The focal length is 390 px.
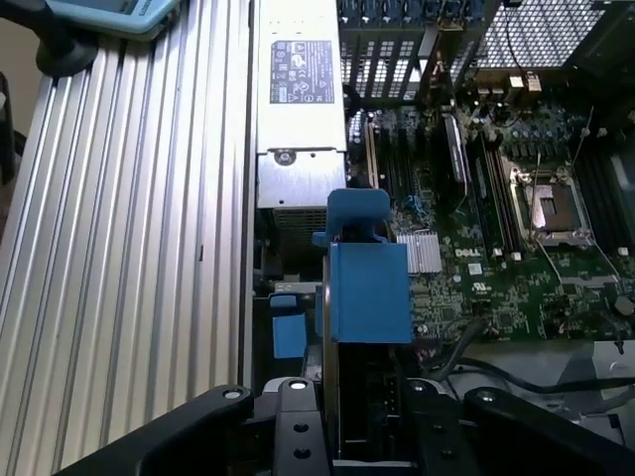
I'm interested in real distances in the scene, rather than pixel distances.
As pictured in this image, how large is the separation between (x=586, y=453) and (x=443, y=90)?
16.20 inches

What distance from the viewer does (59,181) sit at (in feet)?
1.451

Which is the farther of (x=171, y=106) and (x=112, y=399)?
(x=171, y=106)

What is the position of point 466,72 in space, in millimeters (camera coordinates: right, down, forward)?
(175, -199, 456)

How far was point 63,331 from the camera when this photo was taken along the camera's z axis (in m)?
0.386

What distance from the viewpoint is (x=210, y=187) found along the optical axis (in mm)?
450

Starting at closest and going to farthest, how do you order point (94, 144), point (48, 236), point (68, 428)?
1. point (68, 428)
2. point (48, 236)
3. point (94, 144)

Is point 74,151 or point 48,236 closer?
point 48,236

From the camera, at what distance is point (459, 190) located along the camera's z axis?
14.57 inches

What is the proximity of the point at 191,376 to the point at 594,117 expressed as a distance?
20.91 inches

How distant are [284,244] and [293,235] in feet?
0.068

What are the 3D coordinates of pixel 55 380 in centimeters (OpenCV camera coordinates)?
(-24.9, 13.1, 37.0)

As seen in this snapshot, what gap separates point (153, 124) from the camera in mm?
476

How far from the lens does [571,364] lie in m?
0.331

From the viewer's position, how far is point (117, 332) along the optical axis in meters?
0.391

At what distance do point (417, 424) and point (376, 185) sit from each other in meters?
0.345

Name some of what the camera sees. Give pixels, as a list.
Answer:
- carrier (367, 289)

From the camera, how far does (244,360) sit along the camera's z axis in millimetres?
230
